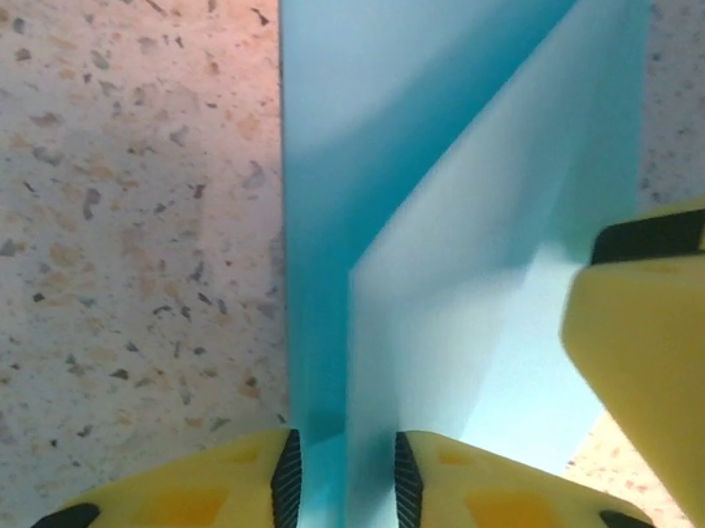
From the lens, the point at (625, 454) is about 14.5 cm away.
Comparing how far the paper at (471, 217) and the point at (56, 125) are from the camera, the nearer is the point at (56, 125).
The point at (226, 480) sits 6.9 cm from the camera.
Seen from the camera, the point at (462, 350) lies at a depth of 11.0 cm.
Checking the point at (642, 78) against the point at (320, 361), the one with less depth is the point at (320, 361).
